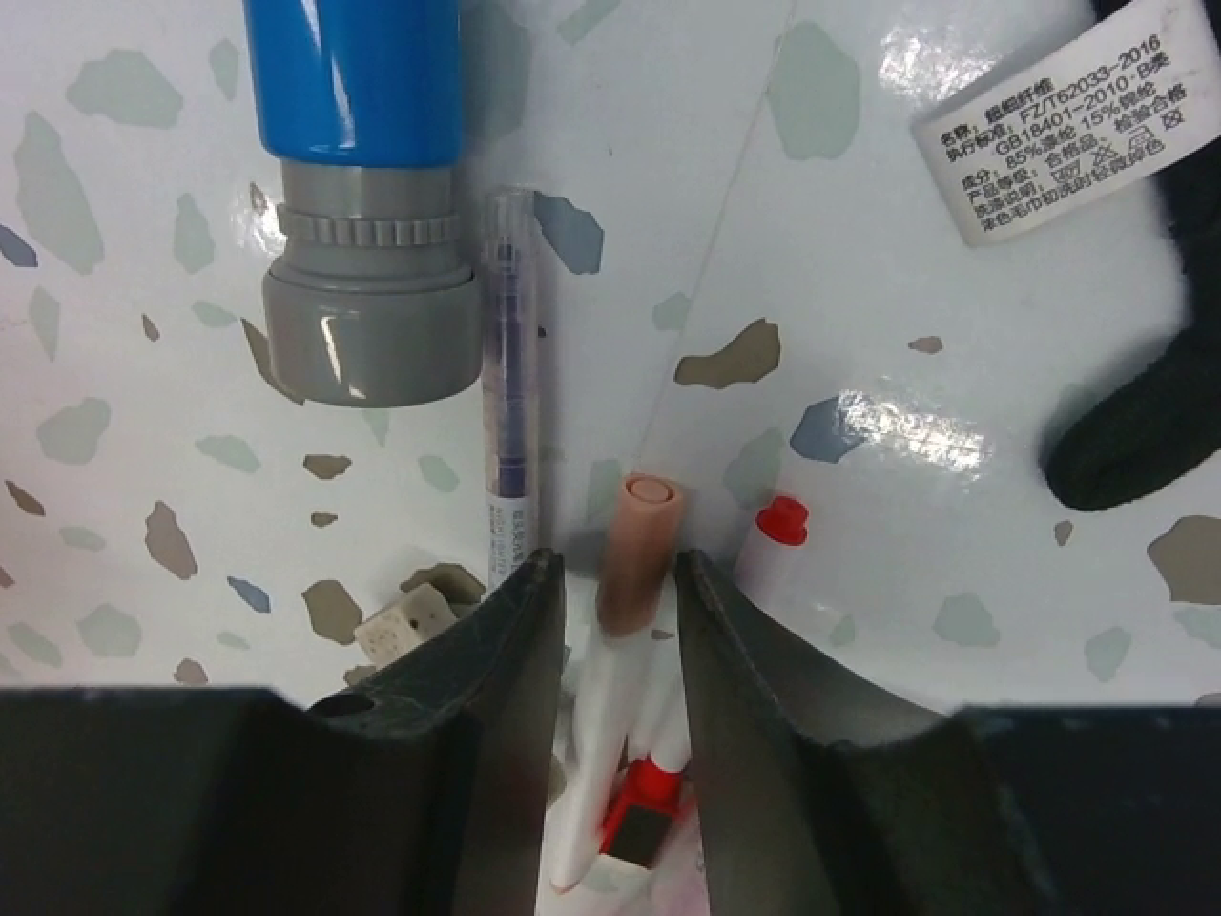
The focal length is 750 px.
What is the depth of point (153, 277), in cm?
13.9
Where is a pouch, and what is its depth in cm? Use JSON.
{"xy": [1147, 420], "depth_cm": 11.8}
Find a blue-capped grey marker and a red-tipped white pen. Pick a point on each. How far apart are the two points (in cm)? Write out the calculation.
Blue-capped grey marker: at (371, 210), depth: about 10.3 cm
Red-tipped white pen: at (779, 520), depth: about 13.9 cm
Difference in the image plane: about 7.8 cm
Depth difference = 13.9 - 10.3 = 3.6 cm
Total distance = sqrt(difference in the image plane^2 + depth difference^2) = sqrt(7.8^2 + 3.6^2) = 8.6 cm
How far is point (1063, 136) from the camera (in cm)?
10.0
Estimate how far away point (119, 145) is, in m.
0.128
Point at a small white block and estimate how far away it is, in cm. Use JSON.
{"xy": [405, 615], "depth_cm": 16.7}
